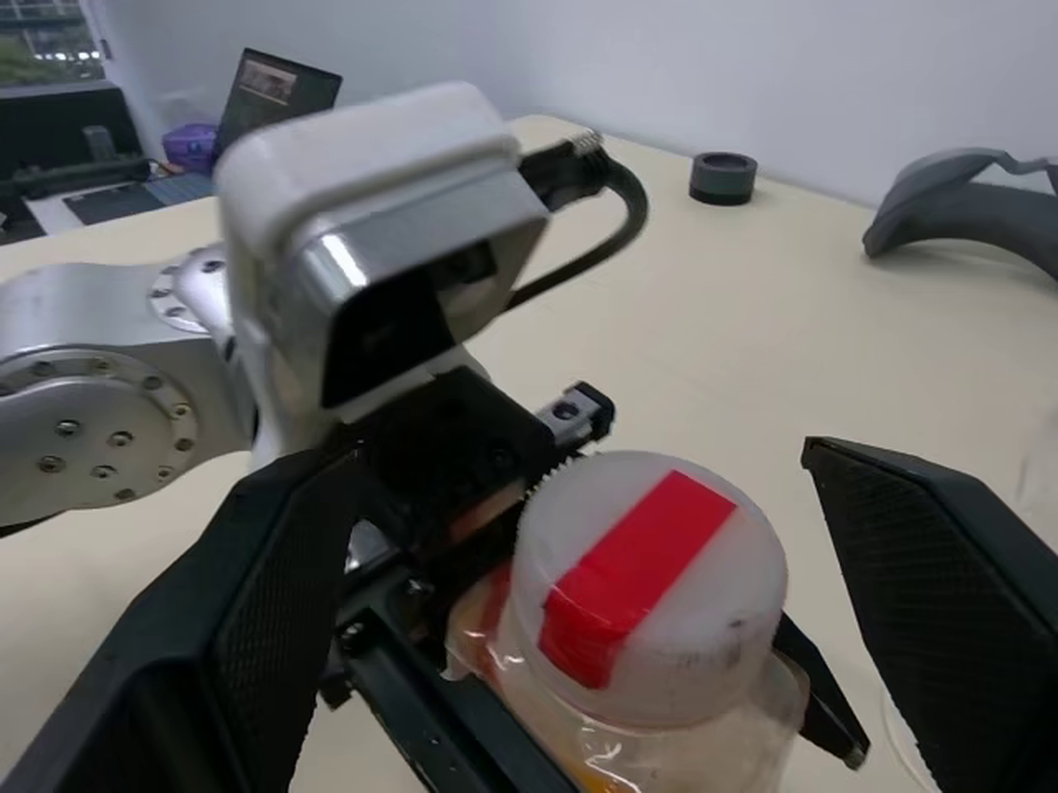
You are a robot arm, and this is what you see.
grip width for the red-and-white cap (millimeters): 38
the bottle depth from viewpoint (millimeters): 85
